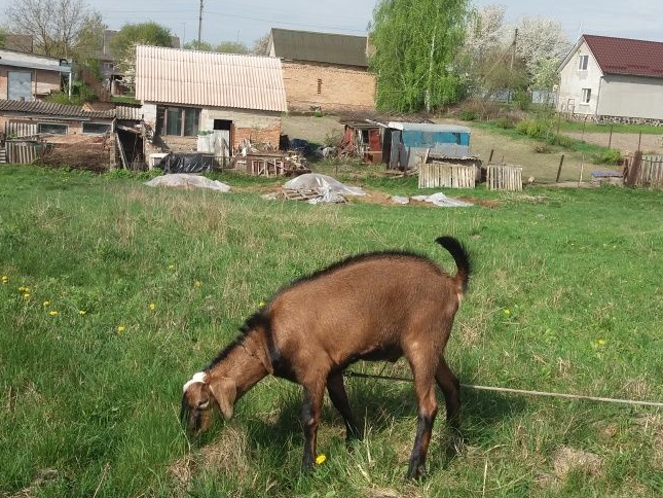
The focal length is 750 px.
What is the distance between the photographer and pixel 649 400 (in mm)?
6503

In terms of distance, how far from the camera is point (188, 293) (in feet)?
30.5

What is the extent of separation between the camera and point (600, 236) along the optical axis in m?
17.5

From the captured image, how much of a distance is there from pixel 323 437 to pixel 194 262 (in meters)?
5.70

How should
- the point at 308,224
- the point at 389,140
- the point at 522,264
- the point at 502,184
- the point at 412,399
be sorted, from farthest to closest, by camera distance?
1. the point at 389,140
2. the point at 502,184
3. the point at 308,224
4. the point at 522,264
5. the point at 412,399

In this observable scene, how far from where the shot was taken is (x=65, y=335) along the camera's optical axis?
7.52 meters

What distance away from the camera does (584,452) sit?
5.56 meters

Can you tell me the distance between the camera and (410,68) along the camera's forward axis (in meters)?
57.6

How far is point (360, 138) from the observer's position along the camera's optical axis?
4460cm

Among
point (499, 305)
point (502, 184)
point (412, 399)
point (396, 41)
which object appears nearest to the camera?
point (412, 399)

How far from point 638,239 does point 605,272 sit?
5015 millimetres

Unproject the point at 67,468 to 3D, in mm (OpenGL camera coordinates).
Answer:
(-1779, -1478, -5036)

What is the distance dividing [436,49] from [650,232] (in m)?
41.2

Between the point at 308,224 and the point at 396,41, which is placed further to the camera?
the point at 396,41

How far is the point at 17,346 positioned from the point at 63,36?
74.7 m

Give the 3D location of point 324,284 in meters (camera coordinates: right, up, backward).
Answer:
(-0.05, -0.25, -5.35)

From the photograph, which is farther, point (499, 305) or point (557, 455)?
point (499, 305)

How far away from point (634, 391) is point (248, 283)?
201 inches

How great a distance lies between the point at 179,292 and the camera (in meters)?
9.40

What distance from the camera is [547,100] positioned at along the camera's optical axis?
67.6 m

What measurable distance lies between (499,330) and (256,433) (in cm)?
390

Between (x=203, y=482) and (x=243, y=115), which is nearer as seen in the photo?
(x=203, y=482)

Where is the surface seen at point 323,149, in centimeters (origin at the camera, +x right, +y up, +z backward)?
(-48, 585, -4401)
